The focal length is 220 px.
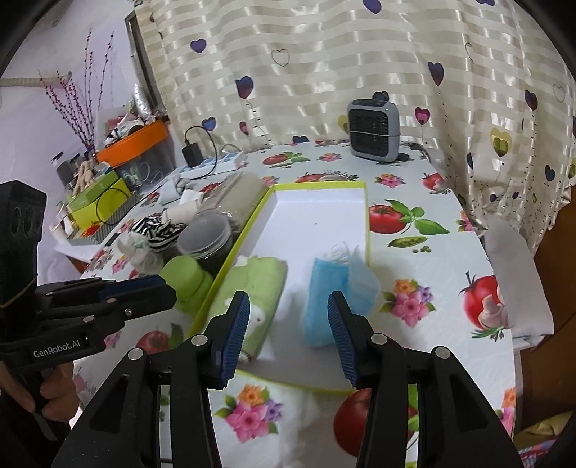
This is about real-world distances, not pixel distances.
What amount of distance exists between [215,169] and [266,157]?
142 millimetres

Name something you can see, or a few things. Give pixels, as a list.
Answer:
- mask (333,288)
- towel (252,288)

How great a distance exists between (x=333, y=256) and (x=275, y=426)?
0.629ft

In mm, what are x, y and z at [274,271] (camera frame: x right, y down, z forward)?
(-12, 30, 221)

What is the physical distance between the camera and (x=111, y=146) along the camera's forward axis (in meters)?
0.515

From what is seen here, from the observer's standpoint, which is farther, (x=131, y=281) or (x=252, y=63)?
(x=252, y=63)

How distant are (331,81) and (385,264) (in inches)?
18.90

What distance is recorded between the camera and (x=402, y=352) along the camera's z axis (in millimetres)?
66

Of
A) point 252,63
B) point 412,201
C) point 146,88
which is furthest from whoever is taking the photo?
point 146,88

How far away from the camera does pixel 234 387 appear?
0.166 metres

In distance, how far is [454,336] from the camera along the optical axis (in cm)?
14.9

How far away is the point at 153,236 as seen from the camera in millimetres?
289

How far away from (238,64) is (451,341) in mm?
688

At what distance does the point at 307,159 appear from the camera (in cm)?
50.3

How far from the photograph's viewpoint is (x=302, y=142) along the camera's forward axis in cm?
60.0

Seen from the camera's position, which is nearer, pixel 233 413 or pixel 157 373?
pixel 157 373

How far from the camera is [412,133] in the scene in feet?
1.576

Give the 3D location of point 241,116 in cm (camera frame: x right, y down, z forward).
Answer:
(-13.3, -37.0, 57.0)
